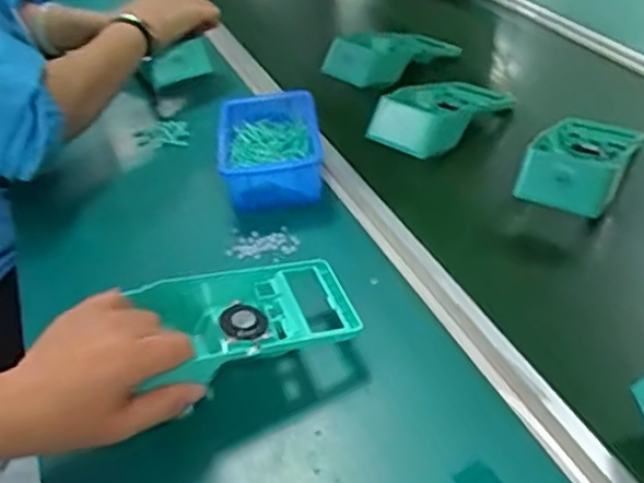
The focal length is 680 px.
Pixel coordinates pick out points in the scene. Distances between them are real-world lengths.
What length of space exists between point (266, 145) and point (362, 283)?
210mm

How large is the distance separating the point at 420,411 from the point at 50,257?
515mm

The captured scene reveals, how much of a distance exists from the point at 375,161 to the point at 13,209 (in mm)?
394

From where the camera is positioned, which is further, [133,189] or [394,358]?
[133,189]

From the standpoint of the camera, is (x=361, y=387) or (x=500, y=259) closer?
(x=361, y=387)

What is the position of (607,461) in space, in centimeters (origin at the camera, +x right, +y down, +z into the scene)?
(18.1, 14.0, 43.2)

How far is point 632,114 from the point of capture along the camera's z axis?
54.31 inches

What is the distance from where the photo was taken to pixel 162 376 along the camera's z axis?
0.425m

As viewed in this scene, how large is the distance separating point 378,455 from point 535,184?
302 millimetres

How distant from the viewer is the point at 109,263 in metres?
0.805

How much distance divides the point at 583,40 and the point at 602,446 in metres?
0.854

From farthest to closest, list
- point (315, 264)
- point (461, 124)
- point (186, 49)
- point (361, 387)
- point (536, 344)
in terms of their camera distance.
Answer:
point (186, 49), point (461, 124), point (536, 344), point (315, 264), point (361, 387)

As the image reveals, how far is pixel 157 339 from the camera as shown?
16.75 inches

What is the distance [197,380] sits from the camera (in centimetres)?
44.3

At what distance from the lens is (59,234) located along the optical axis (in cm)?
77.0

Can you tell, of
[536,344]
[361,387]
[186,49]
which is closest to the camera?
[361,387]

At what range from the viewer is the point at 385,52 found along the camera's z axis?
892 mm

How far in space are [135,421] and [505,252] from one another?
36.4cm

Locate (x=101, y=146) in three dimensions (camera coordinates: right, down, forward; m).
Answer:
(-0.256, -0.110, 0.788)

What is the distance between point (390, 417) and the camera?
0.456m

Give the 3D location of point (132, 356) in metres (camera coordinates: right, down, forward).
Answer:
(-0.113, 0.069, 0.408)

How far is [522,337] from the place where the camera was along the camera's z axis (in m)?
0.619

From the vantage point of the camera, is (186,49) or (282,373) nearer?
(282,373)
